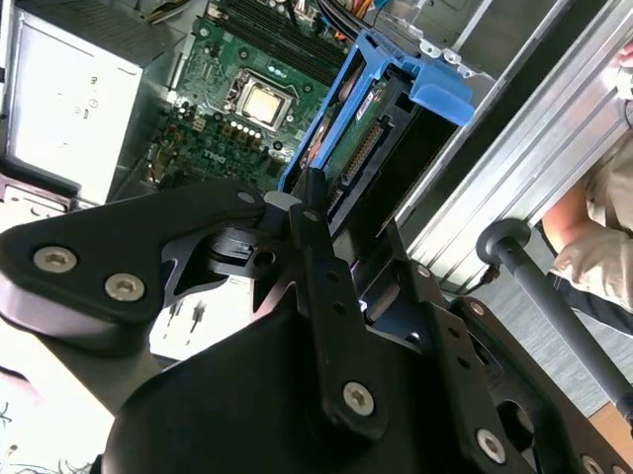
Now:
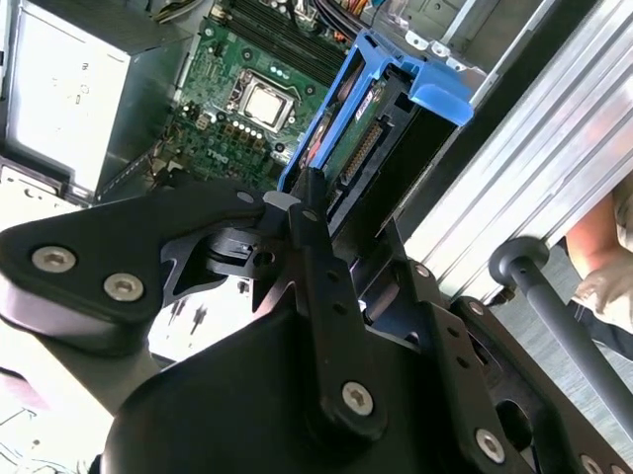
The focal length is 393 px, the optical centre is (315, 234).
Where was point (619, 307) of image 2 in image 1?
[593, 276]
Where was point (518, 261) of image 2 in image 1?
[504, 241]
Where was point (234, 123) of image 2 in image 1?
[232, 124]
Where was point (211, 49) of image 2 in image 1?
[207, 50]
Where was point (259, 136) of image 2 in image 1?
[258, 136]
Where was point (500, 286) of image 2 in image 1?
[486, 265]
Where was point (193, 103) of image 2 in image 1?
[188, 104]
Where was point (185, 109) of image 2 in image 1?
[181, 111]
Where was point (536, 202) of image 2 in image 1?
[520, 186]
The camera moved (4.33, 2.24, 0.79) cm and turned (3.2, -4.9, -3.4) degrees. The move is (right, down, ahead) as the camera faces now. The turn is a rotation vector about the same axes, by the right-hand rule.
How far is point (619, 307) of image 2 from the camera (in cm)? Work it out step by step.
In image 1: (593, 276)
Lens distortion: small
Without the rotation = (593, 276) rotated by (-3.2, 4.9, 3.4) degrees = (646, 321)
Shift in x = 646 − 619 = 27 px
Pixels from centre = 646 − 315 = 331 px
Depth = (focal length × move right − pixels from centre × move ahead) ÷ shift = (393 × 4.33 − 331 × 0.79) ÷ 27 = (1701.69 − 261.49) ÷ 27 = 1440.2 ÷ 27 = 53.3 cm
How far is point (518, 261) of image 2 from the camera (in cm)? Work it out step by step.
In image 1: (504, 241)
Lens distortion: small
Without the rotation = (504, 241) rotated by (-3.2, 4.9, 3.4) degrees = (547, 277)
Shift in x = 547 − 518 = 29 px
Pixels from centre = 547 − 315 = 232 px
Depth = (focal length × move right − pixels from centre × move ahead) ÷ shift = (393 × 4.33 − 232 × 0.79) ÷ 29 = (1701.69 − 183.28) ÷ 29 = 1518.41 ÷ 29 = 52.4 cm
